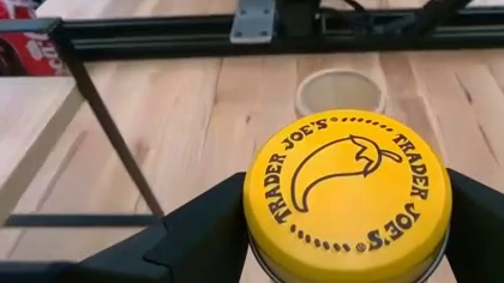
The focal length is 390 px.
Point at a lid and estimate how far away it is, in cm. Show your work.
Position in the image: (348, 198)
Edges: (244, 206), (450, 206)
Size in the image = 450 - 244 = 206 px
Physical size ~ 4.5 cm
Depth = focal length * physical size / size in the image = 390 * 4.5 / 206 = 8.5 cm
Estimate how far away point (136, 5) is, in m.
0.59
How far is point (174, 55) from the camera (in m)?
0.47
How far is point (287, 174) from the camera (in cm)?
9.0
